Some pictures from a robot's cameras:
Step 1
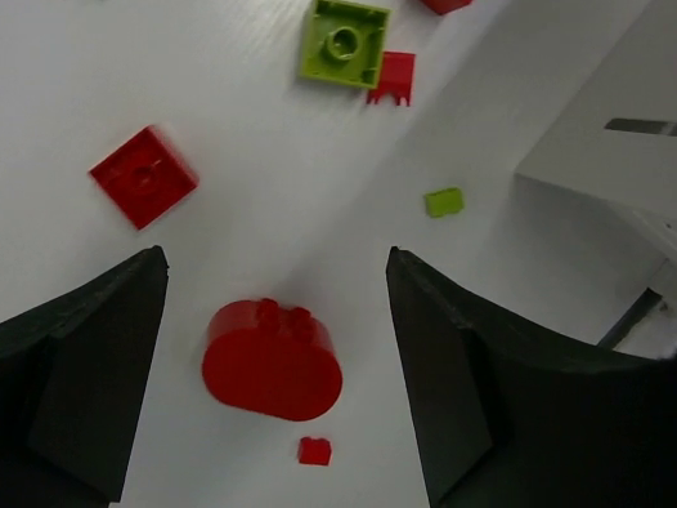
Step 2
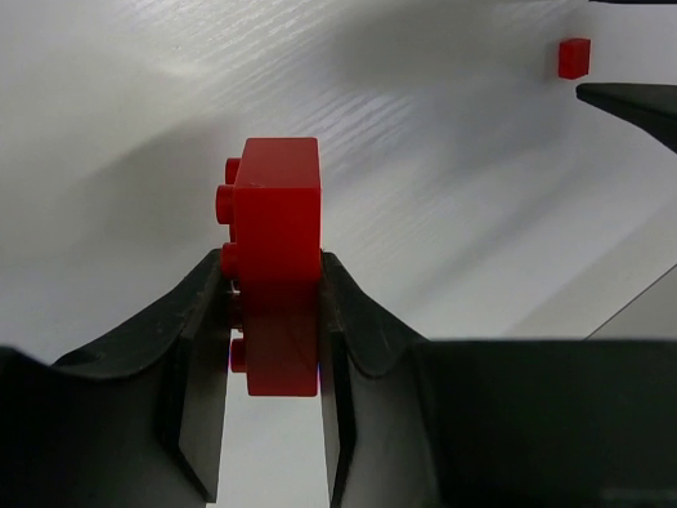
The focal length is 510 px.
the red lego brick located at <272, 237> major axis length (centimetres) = 6.9
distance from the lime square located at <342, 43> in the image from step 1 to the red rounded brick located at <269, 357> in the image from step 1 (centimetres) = 13.7
